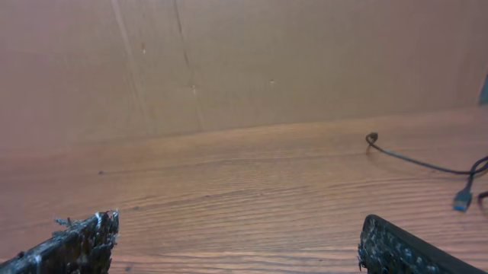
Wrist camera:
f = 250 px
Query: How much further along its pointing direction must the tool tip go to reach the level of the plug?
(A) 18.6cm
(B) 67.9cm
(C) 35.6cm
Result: A
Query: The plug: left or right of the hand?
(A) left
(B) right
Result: B
